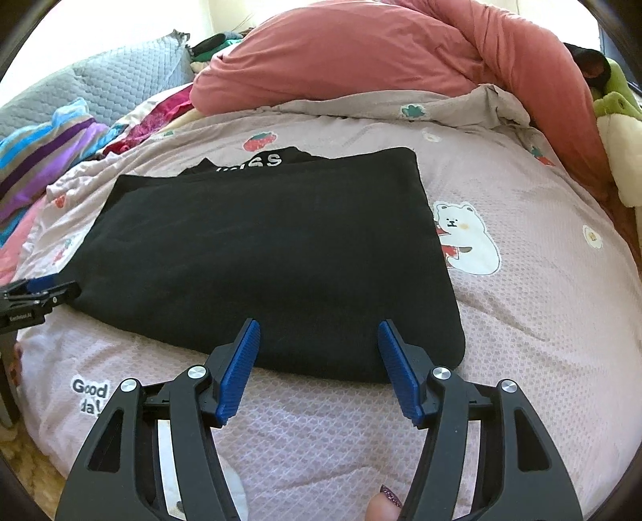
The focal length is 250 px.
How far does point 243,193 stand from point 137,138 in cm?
72.6

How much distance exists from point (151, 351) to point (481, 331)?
225 millimetres

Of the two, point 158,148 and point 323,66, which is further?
point 158,148

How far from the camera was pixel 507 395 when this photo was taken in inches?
2.17

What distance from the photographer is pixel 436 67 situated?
0.310 meters

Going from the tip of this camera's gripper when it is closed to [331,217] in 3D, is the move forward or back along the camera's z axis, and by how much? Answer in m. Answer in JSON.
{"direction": "forward", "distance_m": 0.050}

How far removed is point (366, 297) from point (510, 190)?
234 millimetres

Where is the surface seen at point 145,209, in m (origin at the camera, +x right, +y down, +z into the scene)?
(-0.202, -0.062, 0.231)

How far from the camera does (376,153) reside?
0.233 metres

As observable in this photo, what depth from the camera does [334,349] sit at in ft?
0.401

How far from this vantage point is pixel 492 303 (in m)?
0.135

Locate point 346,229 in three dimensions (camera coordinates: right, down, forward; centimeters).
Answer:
(1.9, -2.4, 16.9)

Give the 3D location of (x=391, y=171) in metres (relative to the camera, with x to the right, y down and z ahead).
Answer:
(0.067, -0.085, 0.211)

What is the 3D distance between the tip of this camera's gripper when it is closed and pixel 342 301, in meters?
0.020

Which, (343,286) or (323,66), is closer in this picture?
(343,286)

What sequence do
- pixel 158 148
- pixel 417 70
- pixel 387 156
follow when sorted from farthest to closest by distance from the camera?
pixel 158 148 > pixel 417 70 > pixel 387 156

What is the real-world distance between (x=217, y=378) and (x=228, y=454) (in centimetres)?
6.5

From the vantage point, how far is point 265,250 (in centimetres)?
16.2

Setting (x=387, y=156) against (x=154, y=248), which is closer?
(x=154, y=248)

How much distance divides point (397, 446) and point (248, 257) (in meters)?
0.144

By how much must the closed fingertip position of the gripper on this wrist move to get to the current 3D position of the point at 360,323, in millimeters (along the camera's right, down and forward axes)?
(21, -4, 0)

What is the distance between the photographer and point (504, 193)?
210 mm

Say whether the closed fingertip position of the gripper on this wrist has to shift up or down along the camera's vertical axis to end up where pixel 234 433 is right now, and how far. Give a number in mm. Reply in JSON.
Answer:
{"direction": "down", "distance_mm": 55}

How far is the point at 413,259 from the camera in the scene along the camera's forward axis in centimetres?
14.9

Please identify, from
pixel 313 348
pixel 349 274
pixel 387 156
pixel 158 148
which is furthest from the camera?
pixel 158 148

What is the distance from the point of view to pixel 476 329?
127 millimetres

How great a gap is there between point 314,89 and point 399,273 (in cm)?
41.9
